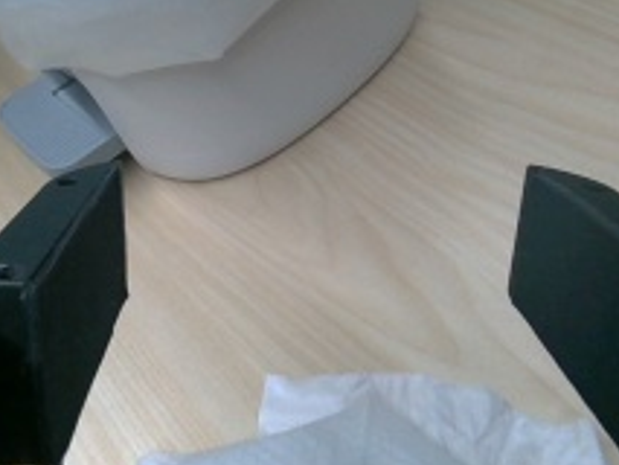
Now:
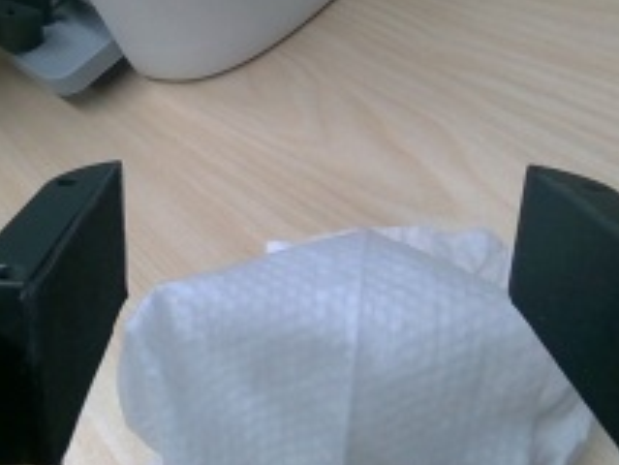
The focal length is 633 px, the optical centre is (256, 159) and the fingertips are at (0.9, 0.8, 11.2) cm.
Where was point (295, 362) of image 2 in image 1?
out of view
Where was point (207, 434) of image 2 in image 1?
out of view
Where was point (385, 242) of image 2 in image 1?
[386, 419]
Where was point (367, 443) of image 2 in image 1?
out of view
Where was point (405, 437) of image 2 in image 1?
out of view
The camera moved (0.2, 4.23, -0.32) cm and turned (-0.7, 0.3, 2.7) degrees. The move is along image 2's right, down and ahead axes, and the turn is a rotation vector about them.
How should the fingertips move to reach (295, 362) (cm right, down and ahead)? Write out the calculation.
Match in image 1: out of view, so can't triangulate
Estimated depth ≈ 14.4 cm
Right of the camera = (x - centre x) · depth / focal length = (295 - 256) · 14.4 / 633 = 0.9 cm
Down from the camera = (y - centre y) · depth / focal length = (362 - 159) · 14.4 / 633 = 4.6 cm
From the fingertips = (right, down, depth) - fingertips = (0.9, 4.6, 14.4) - (0.9, 0.8, 11.2) = (0.0, 3.8, 3.2) cm
Would the fingertips close on that exact spot? no
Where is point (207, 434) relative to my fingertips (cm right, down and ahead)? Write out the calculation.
Match in image 1: out of view, so can't triangulate
Estimated depth ≈ 14.7 cm
Right of the camera = (x - centre x) · depth / focal length = (207 - 256) · 14.7 / 633 = -1.1 cm
Down from the camera = (y - centre y) · depth / focal length = (434 - 159) · 14.7 / 633 = 6.4 cm
From the fingertips = (right, down, depth) - fingertips = (-1.1, 6.4, 14.7) - (0.9, 0.8, 11.2) = (-2.0, 5.6, 3.5) cm
Would the fingertips close on that exact spot? no
